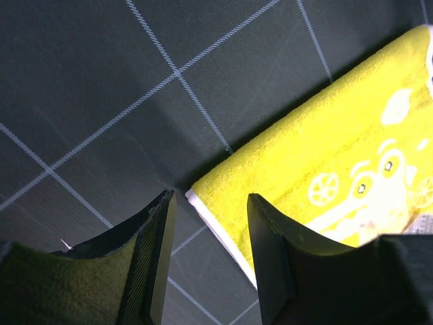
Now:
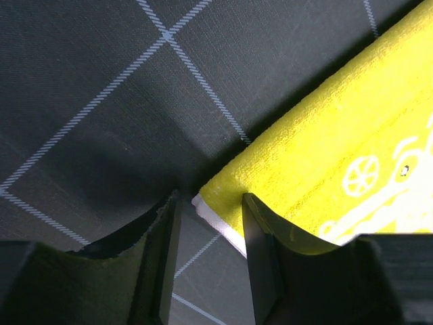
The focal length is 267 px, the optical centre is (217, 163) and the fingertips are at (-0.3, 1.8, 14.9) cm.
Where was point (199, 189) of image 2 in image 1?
[192, 184]
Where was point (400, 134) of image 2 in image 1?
[355, 157]
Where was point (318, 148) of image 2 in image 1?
[285, 161]
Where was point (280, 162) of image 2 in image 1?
[254, 169]
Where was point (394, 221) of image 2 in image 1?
[357, 233]
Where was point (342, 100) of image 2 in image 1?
[302, 126]
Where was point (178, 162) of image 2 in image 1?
[177, 162]
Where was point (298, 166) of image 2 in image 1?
[269, 174]
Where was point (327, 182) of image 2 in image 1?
[295, 191]
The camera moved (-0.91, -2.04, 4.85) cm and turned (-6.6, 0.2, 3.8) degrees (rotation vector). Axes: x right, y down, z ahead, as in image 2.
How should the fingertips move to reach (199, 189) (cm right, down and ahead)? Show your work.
Match in image 1: (192, 184)
Lens distortion: small
Corrected for the turn = (192, 184) rotated by (6.6, -0.2, -3.8) degrees = (192, 155)
Parallax in y = 155 − 189 = -34 px
Pixels from centre = 155 − 163 = -8 px
Depth = (focal length × move down − pixels from centre × move ahead) / parallax = (267 × (-2.04) − (-8) × 4.85) / (-34) = (-544.68 − (-38.8)) / (-34) = -505.88 / (-34) = 14.9 cm
Right of the camera = (x − centre x) × depth / focal length = (199 − 217) × 14.9 / 267 = -1.0 cm
Down from the camera = (y − centre y) × depth / focal length = (189 − 163) × 14.9 / 267 = 1.5 cm
Offset = (right, down, depth) − fingertips = (-1.0, 1.5, 14.9) − (-0.3, 1.8, 14.9) = (-0.7, -0.3, 0.0) cm
Is that point where the fingertips would close? yes
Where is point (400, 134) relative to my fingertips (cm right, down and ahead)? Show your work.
Match in image 1: (355, 157)
Lens distortion: small
Corrected for the turn = (355, 157) rotated by (6.6, -0.2, -3.8) degrees = (354, 117)
Parallax in x = 354 − 400 = -46 px
Pixels from centre = 354 − 217 = 137 px
Depth = (focal length × move right − pixels from centre × move ahead) / parallax = (267 × (-0.91) − 137 × 4.85) / (-46) = (-242.97 − 664.45) / (-46) = -907.42 / (-46) = 19.7 cm
Right of the camera ≈ 13.8 cm
Down from the camera ≈ -2.2 cm
Offset = (right, down, depth) − fingertips = (13.8, -2.2, 19.7) − (-0.3, 1.8, 14.9) = (14.1, -4.0, 4.8) cm
Is that point where the fingertips would close? no
